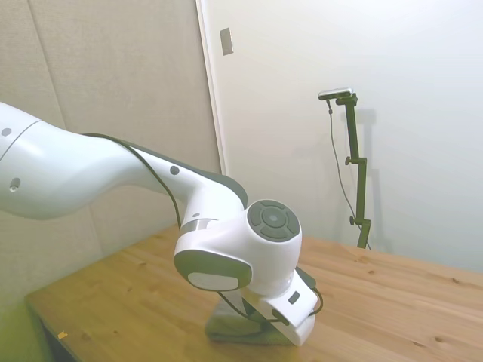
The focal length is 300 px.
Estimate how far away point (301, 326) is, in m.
0.458
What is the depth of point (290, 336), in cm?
49.8
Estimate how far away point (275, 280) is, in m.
0.415
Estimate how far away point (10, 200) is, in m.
0.307
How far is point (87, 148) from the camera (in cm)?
35.3
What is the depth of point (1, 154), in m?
0.296
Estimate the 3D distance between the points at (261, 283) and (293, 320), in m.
0.077
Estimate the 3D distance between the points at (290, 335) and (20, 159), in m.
0.457
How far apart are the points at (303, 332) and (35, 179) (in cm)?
41.9
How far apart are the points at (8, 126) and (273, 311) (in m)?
0.413
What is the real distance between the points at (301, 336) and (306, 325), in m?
0.018
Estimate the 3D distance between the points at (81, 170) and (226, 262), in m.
0.203
